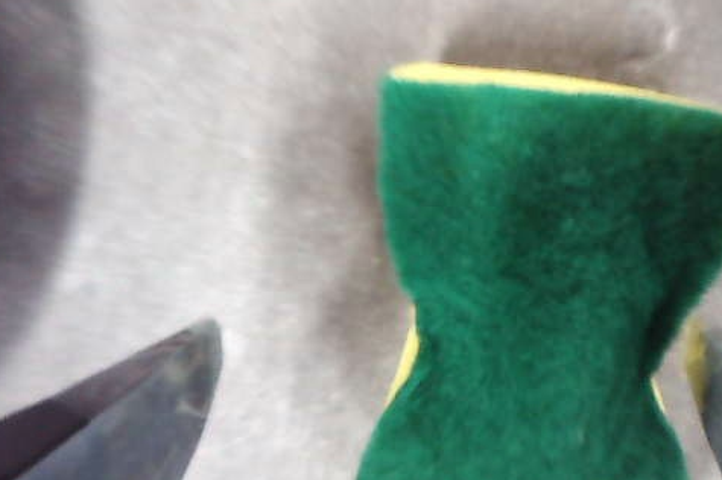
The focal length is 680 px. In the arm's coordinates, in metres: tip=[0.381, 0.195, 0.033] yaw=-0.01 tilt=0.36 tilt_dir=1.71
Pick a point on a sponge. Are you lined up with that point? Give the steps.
Sponge: pixel (558, 300)
Where the gripper would land: (455, 336)
Offset right in the image ≈ 0.019 m
Offset up in the image ≈ 0.010 m
Image right, in the arm's axes = (cos(yaw), sin(yaw)) = (cos(-0.01), sin(-0.01)) = (1.000, -0.010)
Image up, in the arm's axes = (-sin(yaw), cos(yaw)) = (0.010, 1.000)
Move = offset right · image right + offset up · image up = 0.019 · (1.000, -0.010) + 0.010 · (0.010, 1.000) = (0.019, 0.010) m
Goal = tip + move = (0.381, 0.195) + (0.019, 0.010) = (0.400, 0.205) m
Distance to move = √(0.019² + 0.010²) = 0.021 m
Lined up (within 0.02 m)? 0.021 ≥ 0.02, so no
